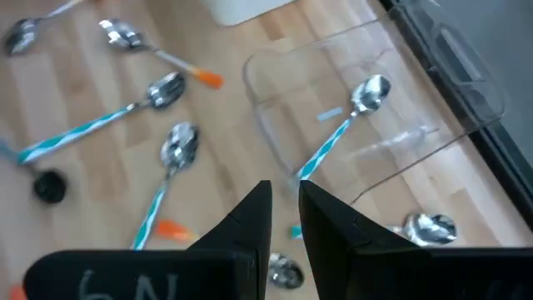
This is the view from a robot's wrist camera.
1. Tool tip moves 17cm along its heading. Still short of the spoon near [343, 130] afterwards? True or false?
true
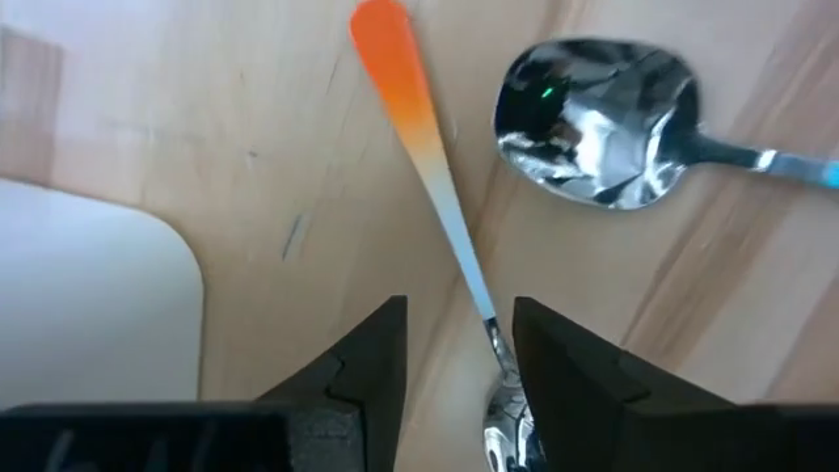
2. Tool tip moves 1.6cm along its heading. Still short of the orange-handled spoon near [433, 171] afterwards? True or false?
true
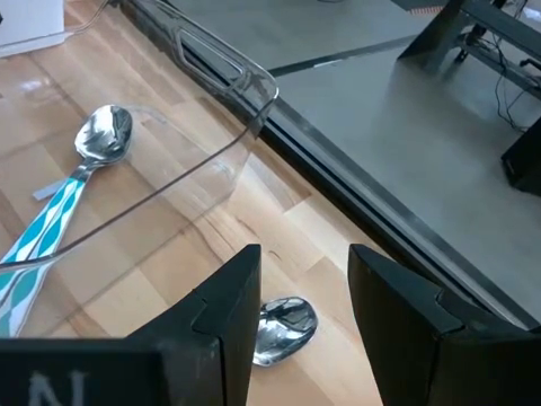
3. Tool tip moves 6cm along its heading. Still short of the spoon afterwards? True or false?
true
